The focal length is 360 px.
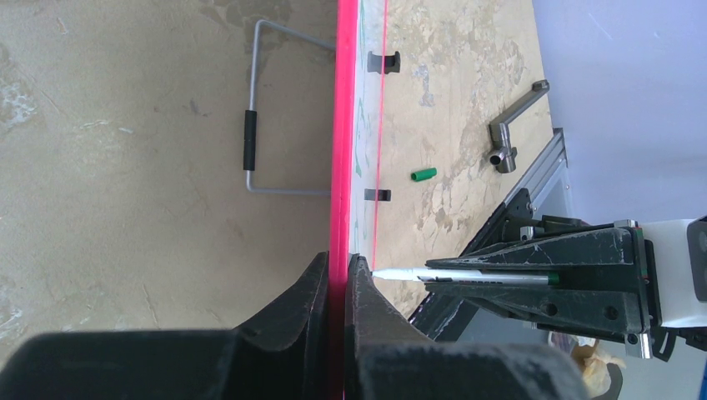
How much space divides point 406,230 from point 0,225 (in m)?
0.389

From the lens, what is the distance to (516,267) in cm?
23.5

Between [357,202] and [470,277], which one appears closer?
[357,202]

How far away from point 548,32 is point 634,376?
5.440 ft

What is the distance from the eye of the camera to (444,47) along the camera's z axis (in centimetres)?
49.5

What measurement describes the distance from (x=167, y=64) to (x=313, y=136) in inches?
5.69

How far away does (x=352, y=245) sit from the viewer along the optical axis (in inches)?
4.95

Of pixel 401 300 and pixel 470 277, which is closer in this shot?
pixel 470 277

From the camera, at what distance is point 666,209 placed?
2.366 feet

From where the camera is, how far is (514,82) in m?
0.632

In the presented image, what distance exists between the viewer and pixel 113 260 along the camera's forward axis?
0.877ft

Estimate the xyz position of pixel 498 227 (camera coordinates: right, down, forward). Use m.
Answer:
(0.248, 0.042, 0.634)

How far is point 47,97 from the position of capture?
233 mm

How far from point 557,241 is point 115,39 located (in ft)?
1.091

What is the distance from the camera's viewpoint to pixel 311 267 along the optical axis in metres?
0.124

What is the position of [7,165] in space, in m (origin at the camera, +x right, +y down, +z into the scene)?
(-0.223, -0.024, 0.225)

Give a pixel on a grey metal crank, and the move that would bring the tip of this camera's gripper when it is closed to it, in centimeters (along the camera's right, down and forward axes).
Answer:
(499, 133), offset (23.7, -13.7, 43.3)

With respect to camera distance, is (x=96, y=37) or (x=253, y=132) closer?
(x=96, y=37)

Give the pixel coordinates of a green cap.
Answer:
(423,175)
